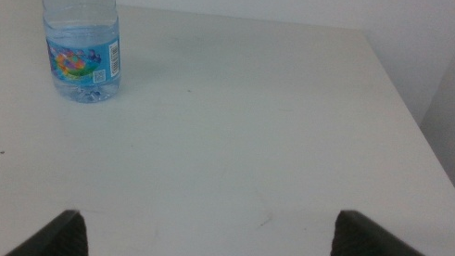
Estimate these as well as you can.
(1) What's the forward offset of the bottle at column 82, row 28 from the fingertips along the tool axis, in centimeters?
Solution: About 26.6 centimeters along the axis.
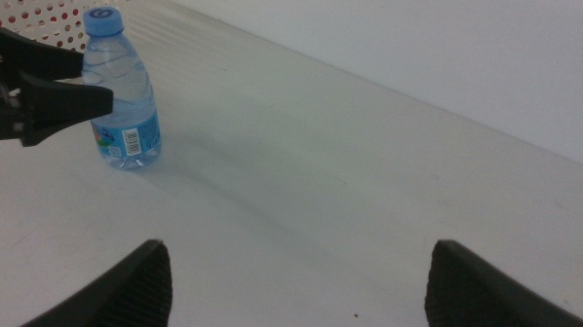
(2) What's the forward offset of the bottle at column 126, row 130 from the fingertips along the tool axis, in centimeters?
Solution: About 31.0 centimeters along the axis.
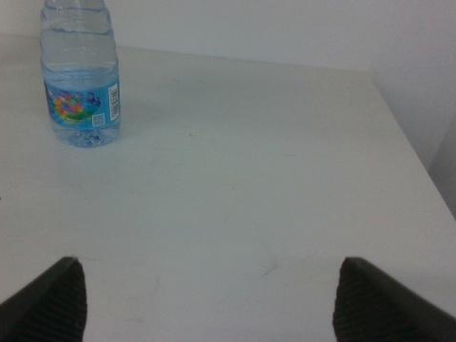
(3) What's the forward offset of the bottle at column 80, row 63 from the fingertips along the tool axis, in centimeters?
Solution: About 26.6 centimeters along the axis.
